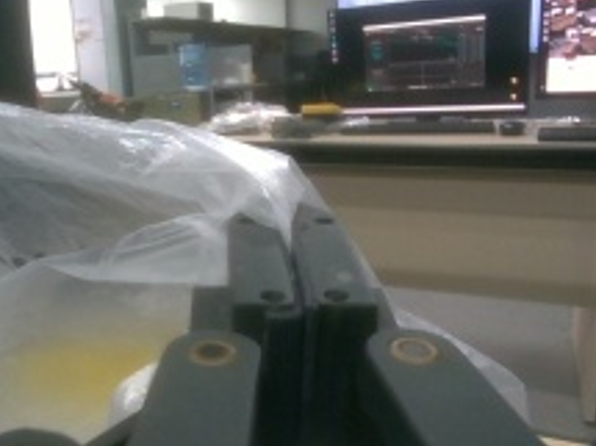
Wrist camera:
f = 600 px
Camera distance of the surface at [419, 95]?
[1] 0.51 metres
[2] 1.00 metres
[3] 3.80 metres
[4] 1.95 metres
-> 4
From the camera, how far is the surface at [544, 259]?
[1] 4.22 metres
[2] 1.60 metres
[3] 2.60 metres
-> 2
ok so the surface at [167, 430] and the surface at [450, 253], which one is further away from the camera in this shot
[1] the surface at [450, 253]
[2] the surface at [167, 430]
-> 1
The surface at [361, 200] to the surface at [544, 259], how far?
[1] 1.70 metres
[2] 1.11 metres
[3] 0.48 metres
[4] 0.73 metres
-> 3
